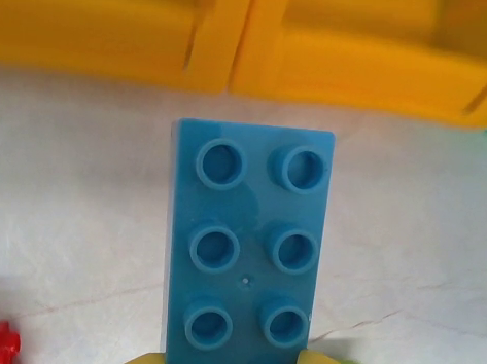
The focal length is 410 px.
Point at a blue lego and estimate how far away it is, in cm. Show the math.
Position in the image: (248, 203)
Opposite edges: (168, 266), (315, 280)
Size in the image = √((315 - 168)² + (280 - 266)²) = 148 px
Physical size ≈ 3.1 cm
Distance = focal length · physical size / size in the image = 410 · 3.1 / 148 = 8.6 cm
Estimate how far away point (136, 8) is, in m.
0.125
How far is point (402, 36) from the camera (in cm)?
19.5
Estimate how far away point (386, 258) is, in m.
0.206
